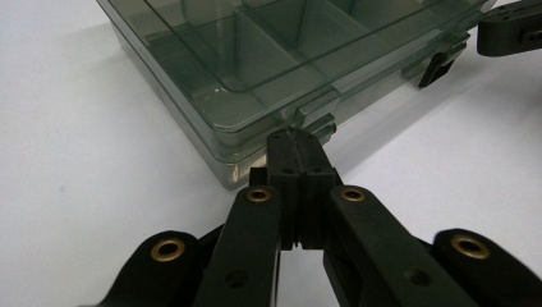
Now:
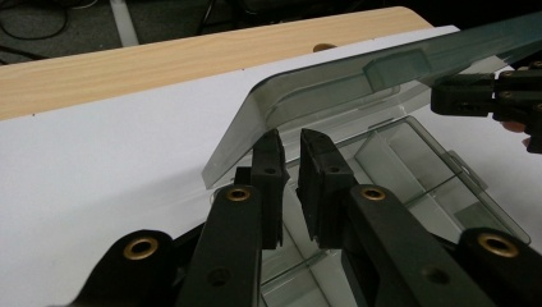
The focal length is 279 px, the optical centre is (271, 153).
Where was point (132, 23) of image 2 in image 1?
out of view
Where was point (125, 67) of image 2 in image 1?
out of view
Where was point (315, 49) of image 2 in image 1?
out of view
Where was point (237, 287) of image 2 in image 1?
on the gripper
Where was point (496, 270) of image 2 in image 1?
on the gripper
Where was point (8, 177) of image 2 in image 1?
out of view
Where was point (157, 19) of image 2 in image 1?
out of view
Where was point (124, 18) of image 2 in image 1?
out of view
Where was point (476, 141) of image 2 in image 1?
out of view
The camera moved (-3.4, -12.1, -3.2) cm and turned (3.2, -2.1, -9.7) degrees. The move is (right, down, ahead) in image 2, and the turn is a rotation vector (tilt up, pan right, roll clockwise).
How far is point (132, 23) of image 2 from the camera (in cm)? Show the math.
Same point in image 1: out of view, so can't triangulate
Depth by eye ≈ 129.9 cm
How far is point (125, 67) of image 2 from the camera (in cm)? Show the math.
Same point in image 1: out of view, so can't triangulate
Depth by eye ≈ 31.3 cm
